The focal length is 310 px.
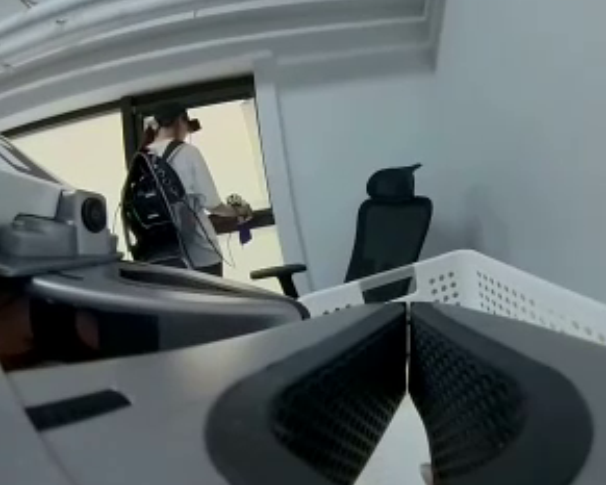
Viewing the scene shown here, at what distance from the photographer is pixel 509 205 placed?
1.08 meters

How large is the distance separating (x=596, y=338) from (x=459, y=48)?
1399 millimetres

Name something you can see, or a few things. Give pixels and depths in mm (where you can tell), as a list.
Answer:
- backpack [169, 190]
- basket [573, 311]: 226 mm

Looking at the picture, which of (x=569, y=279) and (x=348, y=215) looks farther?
(x=348, y=215)

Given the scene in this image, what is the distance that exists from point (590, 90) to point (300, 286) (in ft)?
5.45

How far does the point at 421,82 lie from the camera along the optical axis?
1.48 meters

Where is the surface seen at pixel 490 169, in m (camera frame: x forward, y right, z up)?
(1.160, 0.790, 0.282)

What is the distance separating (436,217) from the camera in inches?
65.45

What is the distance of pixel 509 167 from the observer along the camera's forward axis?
1006mm

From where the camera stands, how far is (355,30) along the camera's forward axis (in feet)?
4.74

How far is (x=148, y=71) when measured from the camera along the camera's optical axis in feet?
5.52

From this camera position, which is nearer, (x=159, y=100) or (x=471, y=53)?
(x=471, y=53)

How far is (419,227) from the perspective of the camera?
1.13 metres

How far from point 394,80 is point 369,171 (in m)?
0.53

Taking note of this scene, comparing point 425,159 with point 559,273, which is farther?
point 425,159

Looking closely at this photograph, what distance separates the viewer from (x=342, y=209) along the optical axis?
1.74 meters

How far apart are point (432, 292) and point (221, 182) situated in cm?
178.2

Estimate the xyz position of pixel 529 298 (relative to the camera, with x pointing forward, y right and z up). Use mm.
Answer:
(291, 235, -76)
